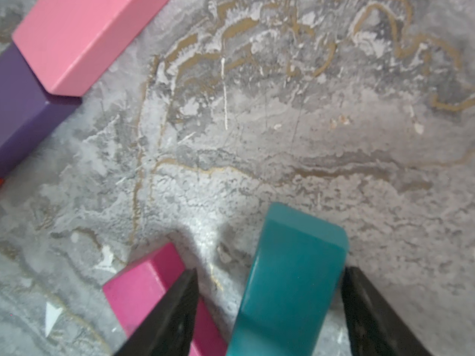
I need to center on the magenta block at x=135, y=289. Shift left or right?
left
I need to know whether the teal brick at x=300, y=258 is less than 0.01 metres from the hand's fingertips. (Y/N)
N
